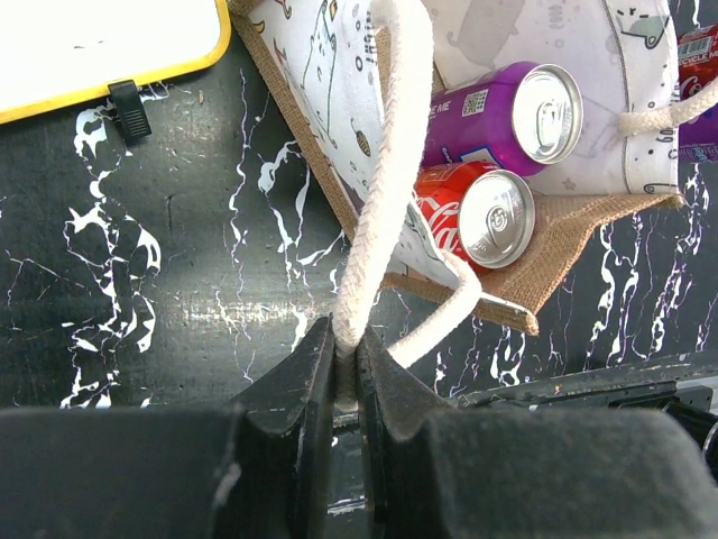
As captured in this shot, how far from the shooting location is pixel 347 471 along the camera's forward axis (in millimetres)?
364

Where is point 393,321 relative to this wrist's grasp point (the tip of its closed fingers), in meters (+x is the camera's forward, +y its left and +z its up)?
(0.209, -0.036, -0.021)

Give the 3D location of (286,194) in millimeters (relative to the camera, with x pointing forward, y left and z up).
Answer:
(305, 45, 54)

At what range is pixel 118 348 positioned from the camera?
0.28m

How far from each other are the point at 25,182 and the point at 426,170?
233 millimetres

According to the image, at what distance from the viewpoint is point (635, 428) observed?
0.03 meters

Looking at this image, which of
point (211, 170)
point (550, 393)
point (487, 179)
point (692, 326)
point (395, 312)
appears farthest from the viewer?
point (692, 326)

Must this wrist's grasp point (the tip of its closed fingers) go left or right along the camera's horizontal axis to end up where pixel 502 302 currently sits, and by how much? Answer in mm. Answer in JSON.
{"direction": "right", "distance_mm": 69}

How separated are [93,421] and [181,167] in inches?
10.52

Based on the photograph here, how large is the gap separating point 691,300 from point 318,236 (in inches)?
19.72

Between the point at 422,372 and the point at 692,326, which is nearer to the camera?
the point at 422,372

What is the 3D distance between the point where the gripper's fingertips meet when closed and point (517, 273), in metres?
0.12

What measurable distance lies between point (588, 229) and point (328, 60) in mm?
144

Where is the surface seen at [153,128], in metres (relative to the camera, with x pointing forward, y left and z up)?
(0.264, 0.120, 0.087)

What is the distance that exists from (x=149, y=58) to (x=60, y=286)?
0.461ft

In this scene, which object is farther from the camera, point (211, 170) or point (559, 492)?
point (211, 170)

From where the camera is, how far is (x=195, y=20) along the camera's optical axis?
0.763ft

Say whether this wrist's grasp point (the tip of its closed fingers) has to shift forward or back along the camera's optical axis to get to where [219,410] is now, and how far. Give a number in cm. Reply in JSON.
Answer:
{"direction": "back", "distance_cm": 11.5}

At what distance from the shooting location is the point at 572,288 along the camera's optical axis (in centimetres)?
44.4

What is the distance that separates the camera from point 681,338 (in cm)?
54.2

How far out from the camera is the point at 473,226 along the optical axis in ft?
0.76

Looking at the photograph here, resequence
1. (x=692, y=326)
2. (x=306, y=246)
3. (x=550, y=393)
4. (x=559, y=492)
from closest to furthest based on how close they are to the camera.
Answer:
(x=559, y=492)
(x=306, y=246)
(x=550, y=393)
(x=692, y=326)

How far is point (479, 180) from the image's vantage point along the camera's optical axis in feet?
0.76

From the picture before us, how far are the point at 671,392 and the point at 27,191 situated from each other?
2.250ft

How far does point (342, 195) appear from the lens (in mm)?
309

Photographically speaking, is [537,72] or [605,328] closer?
[537,72]

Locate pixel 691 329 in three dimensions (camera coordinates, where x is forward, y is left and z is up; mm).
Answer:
(548, -431, -72)
